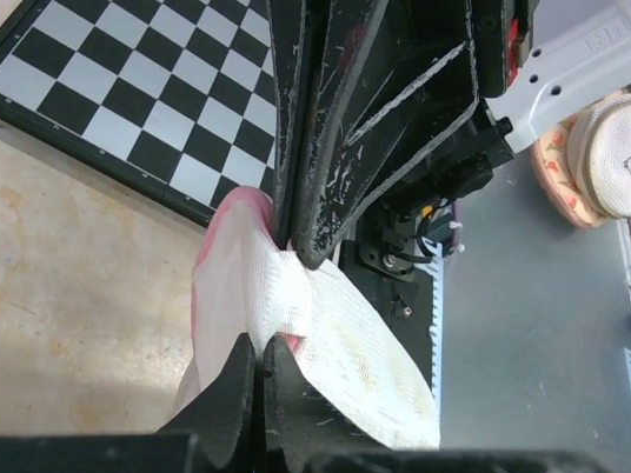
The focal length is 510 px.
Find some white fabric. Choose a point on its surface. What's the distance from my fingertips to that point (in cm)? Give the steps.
Where the fingertips would meet: pixel (263, 348), depth ≈ 14.9 cm
White fabric: pixel (628, 141), depth ≈ 69.2 cm
Ahead = object depth - fingertip depth = 69.2 - 14.9 = 54.3 cm
Right of the fingertips ≈ 50.1 cm
Down from the fingertips ≈ -21.3 cm
Total distance = sqrt(ahead^2 + right^2 + down^2) = sqrt(54.3^2 + 50.1^2 + (-21.3)^2) = 76.9 cm
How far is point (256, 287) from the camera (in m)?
0.144
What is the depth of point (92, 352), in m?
0.346
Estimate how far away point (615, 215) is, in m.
0.702
